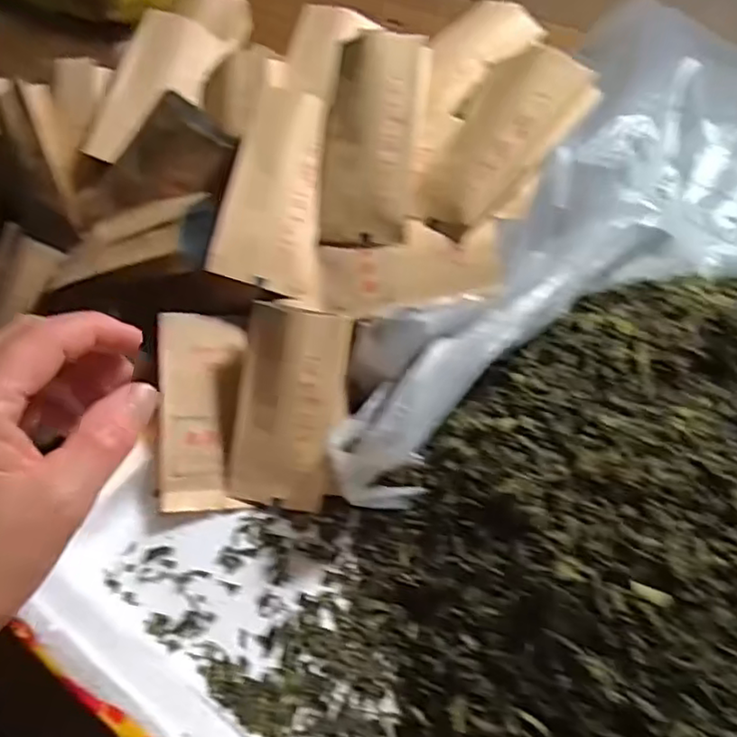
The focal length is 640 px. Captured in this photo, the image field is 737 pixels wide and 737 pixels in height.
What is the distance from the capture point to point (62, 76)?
0.42 metres

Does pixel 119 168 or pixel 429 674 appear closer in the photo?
pixel 429 674

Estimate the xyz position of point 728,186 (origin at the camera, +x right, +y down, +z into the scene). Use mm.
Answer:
(198, -100, 357)

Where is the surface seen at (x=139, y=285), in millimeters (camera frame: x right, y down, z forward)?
(-128, -46, 355)

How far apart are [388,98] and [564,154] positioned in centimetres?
10.2

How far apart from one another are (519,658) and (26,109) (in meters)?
0.42

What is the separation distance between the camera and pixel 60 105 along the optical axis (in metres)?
0.41

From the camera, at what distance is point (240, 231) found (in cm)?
34.9

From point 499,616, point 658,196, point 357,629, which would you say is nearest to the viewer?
point 499,616

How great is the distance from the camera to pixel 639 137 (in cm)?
35.1

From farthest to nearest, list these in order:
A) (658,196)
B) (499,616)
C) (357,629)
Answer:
(658,196) > (357,629) > (499,616)

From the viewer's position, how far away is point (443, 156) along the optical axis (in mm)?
357

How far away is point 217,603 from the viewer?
33.2cm

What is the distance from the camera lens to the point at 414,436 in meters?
0.30

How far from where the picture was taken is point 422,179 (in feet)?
1.16

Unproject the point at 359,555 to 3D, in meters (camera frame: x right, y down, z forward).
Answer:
(-0.005, 0.102, 0.345)

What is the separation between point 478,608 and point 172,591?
0.532ft

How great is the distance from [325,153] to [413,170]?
5.1cm

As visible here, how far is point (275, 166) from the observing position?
1.164 ft

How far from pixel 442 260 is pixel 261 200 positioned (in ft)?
0.34

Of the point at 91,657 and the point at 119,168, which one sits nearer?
the point at 91,657

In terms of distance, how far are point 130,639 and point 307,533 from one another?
0.338ft

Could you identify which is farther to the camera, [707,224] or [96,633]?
[707,224]
